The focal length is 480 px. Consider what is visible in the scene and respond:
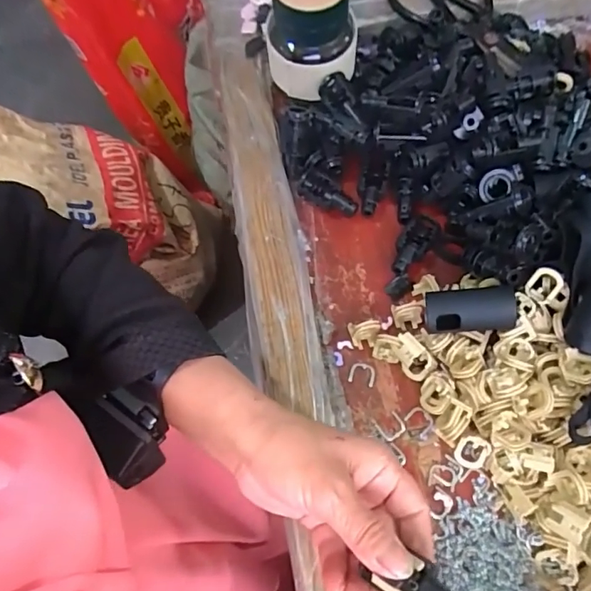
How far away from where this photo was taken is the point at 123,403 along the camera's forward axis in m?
0.280

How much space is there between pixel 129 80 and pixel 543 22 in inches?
27.69

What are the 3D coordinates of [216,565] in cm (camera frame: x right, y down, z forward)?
(-5.6, 19.2, 33.9)

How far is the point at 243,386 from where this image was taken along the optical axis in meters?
0.264

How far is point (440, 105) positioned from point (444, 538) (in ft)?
1.061

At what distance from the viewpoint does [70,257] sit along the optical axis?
0.956ft

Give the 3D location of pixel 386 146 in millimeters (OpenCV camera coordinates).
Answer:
(78, -125, 412)

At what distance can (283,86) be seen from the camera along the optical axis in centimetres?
45.6

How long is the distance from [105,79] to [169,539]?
0.835m

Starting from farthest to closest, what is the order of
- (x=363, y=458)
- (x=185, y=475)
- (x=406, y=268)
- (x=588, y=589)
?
(x=406, y=268)
(x=185, y=475)
(x=588, y=589)
(x=363, y=458)

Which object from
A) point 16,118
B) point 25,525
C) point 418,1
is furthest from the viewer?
point 16,118

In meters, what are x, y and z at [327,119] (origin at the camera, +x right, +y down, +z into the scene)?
(0.028, -0.150, 0.423)

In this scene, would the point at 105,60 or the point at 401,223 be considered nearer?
the point at 401,223

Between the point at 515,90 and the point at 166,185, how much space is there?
2.146 ft

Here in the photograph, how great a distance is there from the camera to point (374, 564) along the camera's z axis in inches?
8.61

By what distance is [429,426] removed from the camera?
347 mm

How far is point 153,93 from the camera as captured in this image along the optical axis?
37.57 inches

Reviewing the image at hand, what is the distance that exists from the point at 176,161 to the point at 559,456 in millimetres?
1002

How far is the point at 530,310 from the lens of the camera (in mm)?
342

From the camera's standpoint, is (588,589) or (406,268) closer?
(588,589)

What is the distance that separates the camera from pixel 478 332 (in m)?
0.352

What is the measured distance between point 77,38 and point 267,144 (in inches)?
22.50

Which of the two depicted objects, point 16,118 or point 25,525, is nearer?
point 25,525
